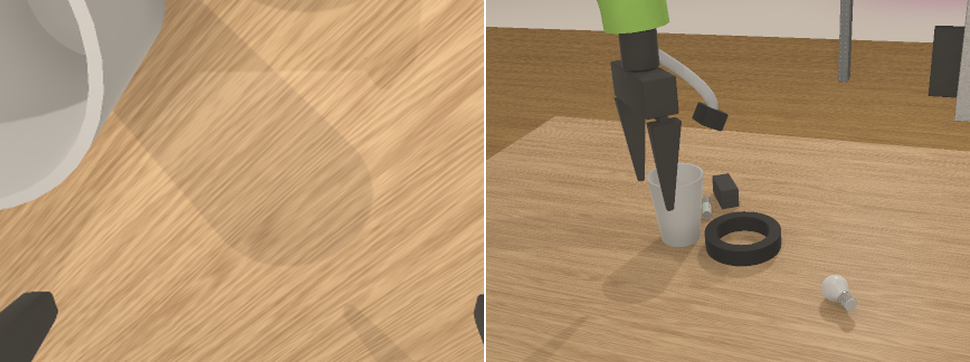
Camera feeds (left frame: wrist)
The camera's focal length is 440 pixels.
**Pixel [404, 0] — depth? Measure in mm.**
175 mm

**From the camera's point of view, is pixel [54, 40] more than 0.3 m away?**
Nope

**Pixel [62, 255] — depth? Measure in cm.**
25.4 cm

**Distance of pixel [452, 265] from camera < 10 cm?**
Nope

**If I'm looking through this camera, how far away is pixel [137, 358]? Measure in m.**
0.289 m

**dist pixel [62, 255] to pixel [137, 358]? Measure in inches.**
3.4 in

